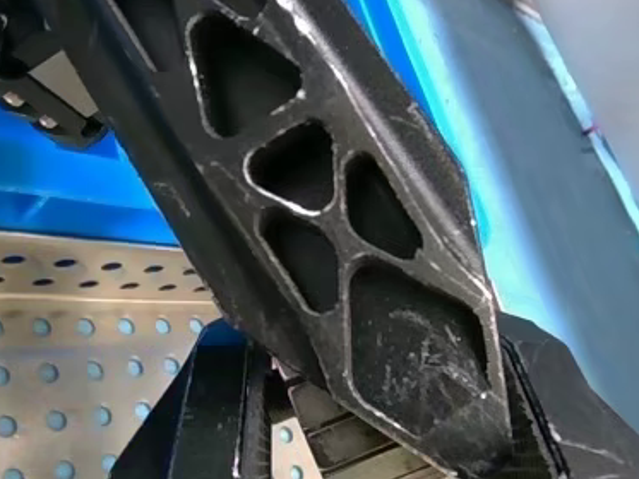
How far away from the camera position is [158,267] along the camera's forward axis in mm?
208

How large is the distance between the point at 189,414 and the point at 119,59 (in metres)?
0.04

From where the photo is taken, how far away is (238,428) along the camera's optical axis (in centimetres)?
6.4

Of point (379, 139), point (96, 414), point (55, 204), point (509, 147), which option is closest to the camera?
point (379, 139)

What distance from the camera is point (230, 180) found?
65mm

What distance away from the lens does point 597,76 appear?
635 millimetres

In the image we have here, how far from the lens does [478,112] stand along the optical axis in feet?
1.69

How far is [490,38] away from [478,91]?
0.354 feet

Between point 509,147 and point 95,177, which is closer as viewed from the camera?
point 95,177

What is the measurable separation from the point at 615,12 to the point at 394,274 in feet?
2.11

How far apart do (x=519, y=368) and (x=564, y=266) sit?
0.45 m

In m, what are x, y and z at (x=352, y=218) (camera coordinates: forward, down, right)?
(0.067, -0.002, 0.003)

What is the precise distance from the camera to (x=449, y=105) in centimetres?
47.8

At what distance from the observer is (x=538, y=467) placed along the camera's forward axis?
0.06 m

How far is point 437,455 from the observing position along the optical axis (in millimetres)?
69

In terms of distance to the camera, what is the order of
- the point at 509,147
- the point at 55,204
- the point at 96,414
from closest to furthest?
1. the point at 55,204
2. the point at 96,414
3. the point at 509,147

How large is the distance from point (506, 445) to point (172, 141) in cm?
4.6

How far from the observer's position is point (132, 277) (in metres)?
0.21

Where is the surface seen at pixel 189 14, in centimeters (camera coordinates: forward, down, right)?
(6.6, -2.2, -1.3)

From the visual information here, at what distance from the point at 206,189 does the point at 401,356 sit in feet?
0.08

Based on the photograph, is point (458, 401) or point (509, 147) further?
point (509, 147)

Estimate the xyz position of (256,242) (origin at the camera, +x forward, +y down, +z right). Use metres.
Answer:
(0.065, 0.000, -0.006)
